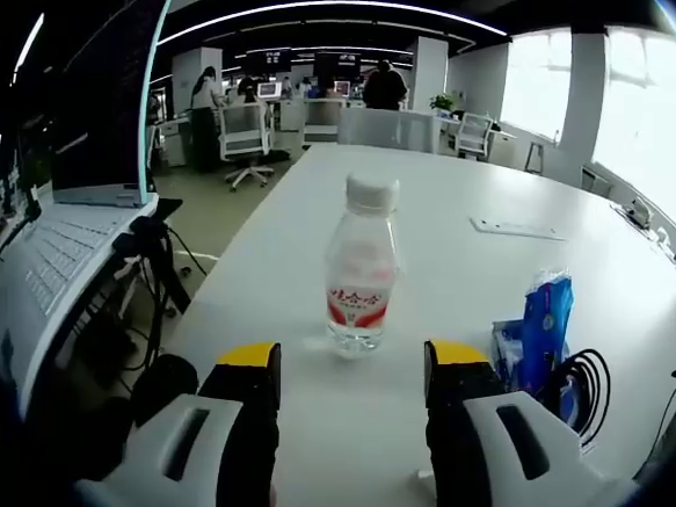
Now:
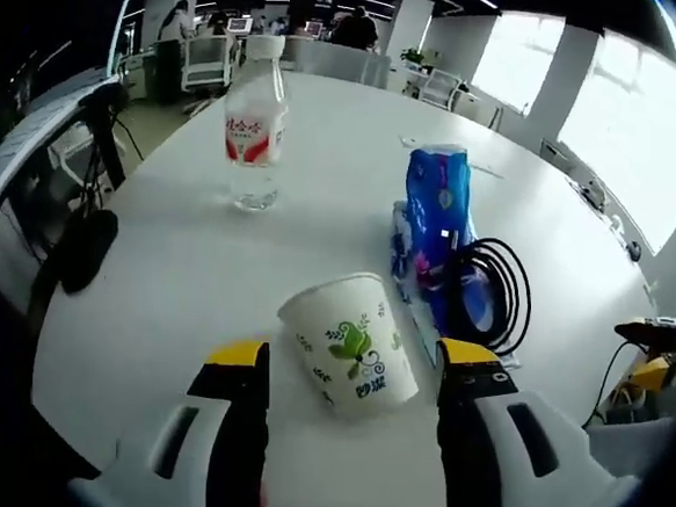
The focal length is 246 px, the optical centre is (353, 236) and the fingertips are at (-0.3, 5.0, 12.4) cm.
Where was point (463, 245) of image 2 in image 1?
[560, 363]
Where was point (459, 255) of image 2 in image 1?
[558, 374]
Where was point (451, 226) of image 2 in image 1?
[551, 347]
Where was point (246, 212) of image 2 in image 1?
[350, 359]
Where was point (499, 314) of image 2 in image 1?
[583, 406]
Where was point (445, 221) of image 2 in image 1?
[547, 342]
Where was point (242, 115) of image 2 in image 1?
[356, 287]
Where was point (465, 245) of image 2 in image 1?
[562, 362]
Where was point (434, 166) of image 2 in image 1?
[541, 296]
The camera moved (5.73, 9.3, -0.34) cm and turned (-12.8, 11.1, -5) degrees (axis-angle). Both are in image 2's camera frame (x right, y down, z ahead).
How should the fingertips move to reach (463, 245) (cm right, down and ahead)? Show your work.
Match in image 1: (560, 363)
Lens distortion: too large to triangulate
Depth by eye ≈ 22.0 cm
Right of the camera ≈ 10.6 cm
Down from the camera ≈ 0.9 cm
Offset = (right, down, depth) - fingertips = (10.6, 0.9, 22.0) - (-0.3, 5.0, 12.4) = (10.9, -4.1, 9.6) cm
Between the fingers? no
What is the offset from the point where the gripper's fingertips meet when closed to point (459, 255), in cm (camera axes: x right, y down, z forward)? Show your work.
Match in image 1: (558, 374)
Lens distortion: too large to triangulate
Depth by eye ≈ 21.1 cm
Right of the camera ≈ 9.8 cm
Down from the camera ≈ 1.8 cm
Offset = (right, down, depth) - fingertips = (9.8, 1.8, 21.1) - (-0.3, 5.0, 12.4) = (10.1, -3.2, 8.7) cm
Between the fingers? no
